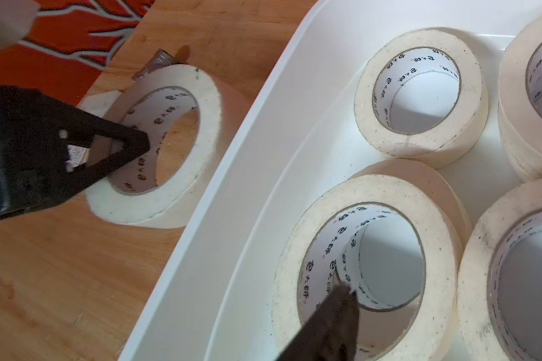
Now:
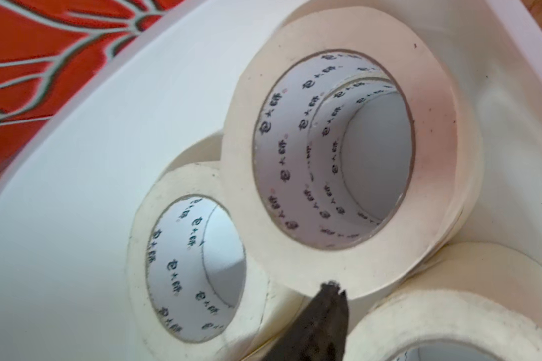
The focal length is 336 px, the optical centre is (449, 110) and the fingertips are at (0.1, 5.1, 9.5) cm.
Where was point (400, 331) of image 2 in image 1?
out of view
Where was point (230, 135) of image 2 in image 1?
[525, 33]
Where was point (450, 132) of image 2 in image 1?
out of view
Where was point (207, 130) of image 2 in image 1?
[466, 27]
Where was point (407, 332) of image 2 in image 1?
out of view
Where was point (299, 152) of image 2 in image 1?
[537, 76]
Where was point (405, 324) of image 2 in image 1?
out of view
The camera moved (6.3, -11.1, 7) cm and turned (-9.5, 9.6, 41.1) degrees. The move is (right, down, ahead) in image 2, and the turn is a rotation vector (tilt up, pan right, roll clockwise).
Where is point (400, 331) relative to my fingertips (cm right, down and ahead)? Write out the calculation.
Same point in image 1: out of view, so can't triangulate
Depth by eye ≈ 13.0 cm
Right of the camera ≈ -1.9 cm
Down from the camera ≈ 8.0 cm
Offset = (right, down, depth) - fingertips = (-1.9, 8.0, 13.0) - (0.1, 5.1, 9.5) = (-2.0, 2.9, 3.5) cm
Between the fingers? no
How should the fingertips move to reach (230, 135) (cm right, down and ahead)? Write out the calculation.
Same point in image 1: (525, 33)
Lens distortion: small
Corrected for the turn = (525, 33) rotated by (9.5, -9.6, -41.1) degrees = (383, -37)
Disparity in y = -37 - 135 = -172 px
Pixels from centre = -37 - 110 = -147 px
Depth = (focal length · move down - pixels from centre · move ahead) / disparity = (336 · (-11.1) - (-147) · 7) / (-172) = (-3729.6 - (-1029)) / (-172) = -2700.6 / (-172) = 15.7 cm
Right of the camera = (x - centre x) · depth / focal length = (230 - 449) · 15.7 / 336 = -10.2 cm
Down from the camera = (y - centre y) · depth / focal length = (135 - 110) · 15.7 / 336 = 1.2 cm
Offset = (right, down, depth) - fingertips = (-10.2, 1.2, 15.7) - (0.1, 5.1, 9.5) = (-10.3, -3.9, 6.2) cm
Between the fingers? no
